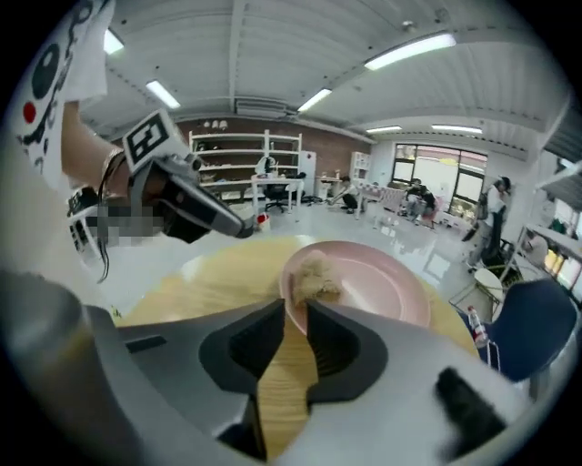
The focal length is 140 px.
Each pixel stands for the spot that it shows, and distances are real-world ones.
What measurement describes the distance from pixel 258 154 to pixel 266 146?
552 mm

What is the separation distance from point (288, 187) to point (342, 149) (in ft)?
11.86

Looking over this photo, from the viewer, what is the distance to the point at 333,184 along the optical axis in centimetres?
498.9

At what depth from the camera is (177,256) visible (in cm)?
150.3

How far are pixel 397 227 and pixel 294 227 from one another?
2358mm

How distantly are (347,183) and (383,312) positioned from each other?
3.52 metres

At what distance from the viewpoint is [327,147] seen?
15.050 feet

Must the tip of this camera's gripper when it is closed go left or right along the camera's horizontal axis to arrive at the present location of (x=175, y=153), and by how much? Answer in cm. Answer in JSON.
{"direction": "left", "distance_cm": 15.2}

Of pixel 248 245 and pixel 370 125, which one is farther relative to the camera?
pixel 370 125

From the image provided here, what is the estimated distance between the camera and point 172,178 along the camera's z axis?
12.3 centimetres

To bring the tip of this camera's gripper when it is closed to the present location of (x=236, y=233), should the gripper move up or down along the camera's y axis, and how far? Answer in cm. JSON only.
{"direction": "up", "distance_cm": 5.2}

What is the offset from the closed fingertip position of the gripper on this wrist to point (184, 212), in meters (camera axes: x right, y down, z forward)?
(-0.124, -0.077, 0.030)

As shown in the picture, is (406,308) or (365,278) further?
(365,278)

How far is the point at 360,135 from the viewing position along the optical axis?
4.46m

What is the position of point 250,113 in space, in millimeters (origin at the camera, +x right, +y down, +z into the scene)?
(-1268, -3508, 3161)

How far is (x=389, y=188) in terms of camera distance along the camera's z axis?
2.13 metres

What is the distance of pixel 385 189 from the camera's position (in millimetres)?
2089

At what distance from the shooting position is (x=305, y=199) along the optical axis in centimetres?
400.8

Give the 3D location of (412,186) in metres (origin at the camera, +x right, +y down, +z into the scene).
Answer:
(3.967, -1.567, 3.604)

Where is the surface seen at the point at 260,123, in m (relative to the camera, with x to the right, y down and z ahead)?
(-1.060, -3.494, 3.618)

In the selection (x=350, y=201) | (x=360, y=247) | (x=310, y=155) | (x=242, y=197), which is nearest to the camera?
(x=360, y=247)

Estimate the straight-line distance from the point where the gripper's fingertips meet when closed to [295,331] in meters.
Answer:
0.10

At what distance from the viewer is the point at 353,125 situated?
378.8 centimetres

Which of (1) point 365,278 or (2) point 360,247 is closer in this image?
(1) point 365,278

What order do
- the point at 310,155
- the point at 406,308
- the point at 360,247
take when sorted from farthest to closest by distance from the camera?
the point at 310,155, the point at 360,247, the point at 406,308

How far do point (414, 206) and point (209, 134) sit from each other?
646.9 centimetres

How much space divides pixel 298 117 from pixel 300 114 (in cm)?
14.8
